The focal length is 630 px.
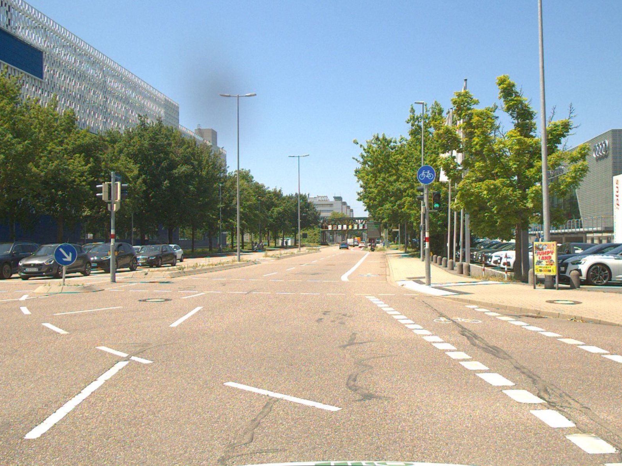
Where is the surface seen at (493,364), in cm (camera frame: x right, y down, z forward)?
(219, 150, 745)

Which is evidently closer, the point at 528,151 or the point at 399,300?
the point at 399,300

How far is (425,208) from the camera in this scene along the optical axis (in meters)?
43.7

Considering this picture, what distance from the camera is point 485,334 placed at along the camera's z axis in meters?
9.96

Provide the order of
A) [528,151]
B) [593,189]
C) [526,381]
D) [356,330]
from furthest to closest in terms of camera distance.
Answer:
[593,189], [528,151], [356,330], [526,381]

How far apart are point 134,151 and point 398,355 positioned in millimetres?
68609

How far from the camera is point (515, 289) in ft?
55.9

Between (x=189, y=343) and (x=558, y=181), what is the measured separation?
14891 mm

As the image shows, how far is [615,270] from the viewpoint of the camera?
19.2 m

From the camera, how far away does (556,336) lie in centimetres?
964

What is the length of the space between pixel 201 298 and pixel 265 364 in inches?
339

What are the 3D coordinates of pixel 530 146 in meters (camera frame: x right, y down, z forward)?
(6.89, -2.60, 19.48)

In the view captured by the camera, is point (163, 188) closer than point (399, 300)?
No

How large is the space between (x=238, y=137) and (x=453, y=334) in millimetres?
31539

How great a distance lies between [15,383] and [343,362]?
143 inches

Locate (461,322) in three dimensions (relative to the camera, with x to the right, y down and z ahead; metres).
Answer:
(2.75, 1.55, 11.36)

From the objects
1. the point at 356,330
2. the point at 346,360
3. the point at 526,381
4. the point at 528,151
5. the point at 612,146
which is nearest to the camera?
the point at 526,381

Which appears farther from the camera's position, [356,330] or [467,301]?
[467,301]

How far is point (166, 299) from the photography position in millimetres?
15888

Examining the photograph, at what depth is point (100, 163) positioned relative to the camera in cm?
5758

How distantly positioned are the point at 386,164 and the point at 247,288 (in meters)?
34.9

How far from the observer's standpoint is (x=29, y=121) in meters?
44.0

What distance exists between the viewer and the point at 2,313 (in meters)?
12.8
